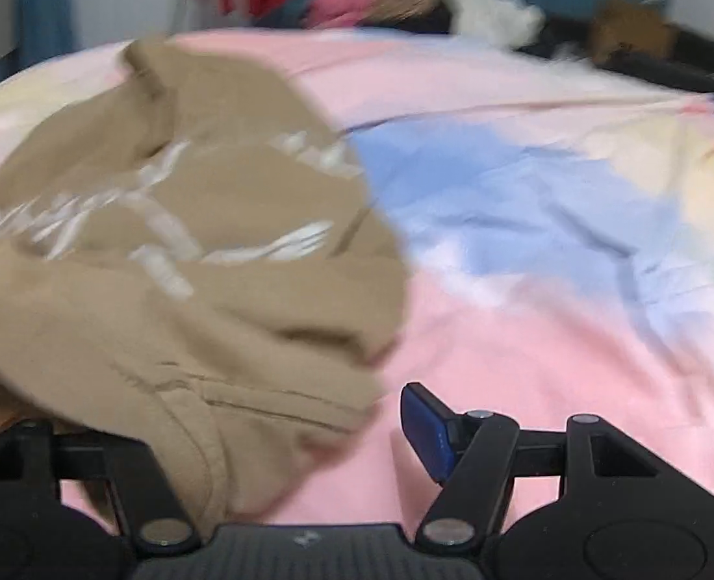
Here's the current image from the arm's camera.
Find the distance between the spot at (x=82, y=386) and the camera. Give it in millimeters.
Approximately 88 mm.

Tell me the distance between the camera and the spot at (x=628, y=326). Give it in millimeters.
Approximately 242 mm.

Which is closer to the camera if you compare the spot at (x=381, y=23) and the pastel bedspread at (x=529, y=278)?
The pastel bedspread at (x=529, y=278).

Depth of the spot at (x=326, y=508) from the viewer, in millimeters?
Approximately 163 mm.

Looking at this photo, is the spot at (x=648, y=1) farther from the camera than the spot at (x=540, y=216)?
Yes.

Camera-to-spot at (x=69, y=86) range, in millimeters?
Approximately 477 mm.

